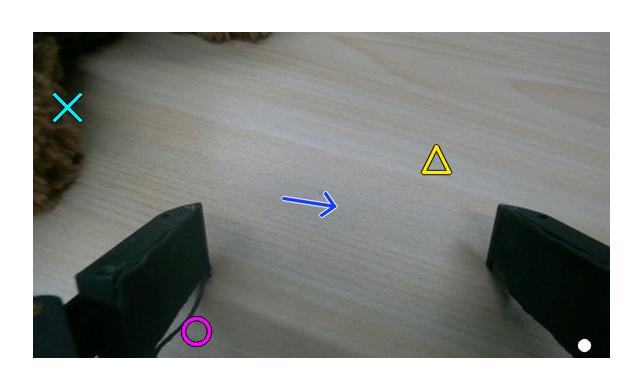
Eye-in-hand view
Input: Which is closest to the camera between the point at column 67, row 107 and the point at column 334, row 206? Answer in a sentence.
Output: Between the point at column 67, row 107 and the point at column 334, row 206, the one more in the foreground is the point at column 334, row 206.
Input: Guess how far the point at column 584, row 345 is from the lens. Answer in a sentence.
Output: The point at column 584, row 345 sits 6.2 cm from the camera.
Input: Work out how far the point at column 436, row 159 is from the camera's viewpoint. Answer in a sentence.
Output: From the viewpoint of this photo, the point at column 436, row 159 is 12.1 cm away.
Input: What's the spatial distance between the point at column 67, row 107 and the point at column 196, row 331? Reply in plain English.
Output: Straight-line distance, the point at column 67, row 107 to the point at column 196, row 331: 12.1 cm.
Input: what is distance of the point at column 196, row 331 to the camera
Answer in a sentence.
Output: The camera sees the point at column 196, row 331 at a depth of 9.2 cm.
